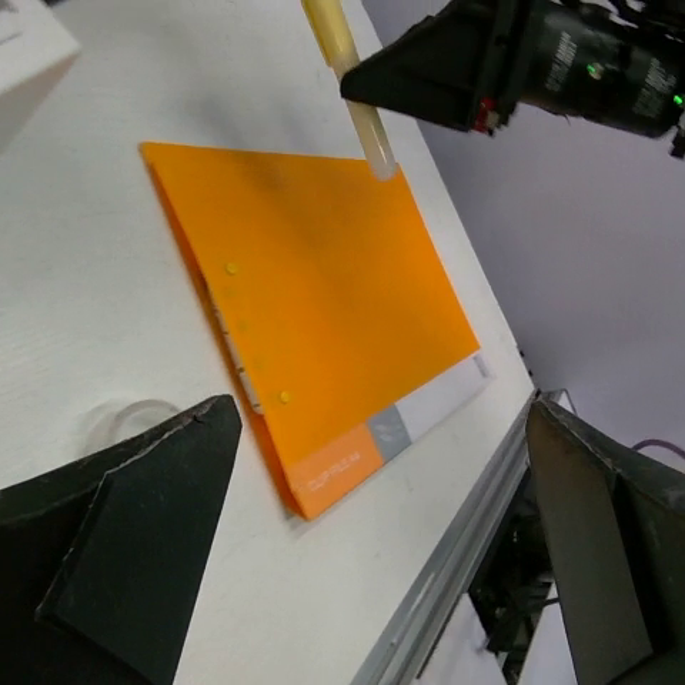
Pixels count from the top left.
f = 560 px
How much do the fingers need to go left or right to get in line with the marker @ [370, 137]?
Answer:
15 millimeters left.
Would the gripper still be short of the marker @ [370, 137] after advancing 350 millimeters in the direction it points?
Answer:
No.
Does the TCP fall short of the folder @ [311, 307] after 360 millimeters along its heading?
Answer:
No.
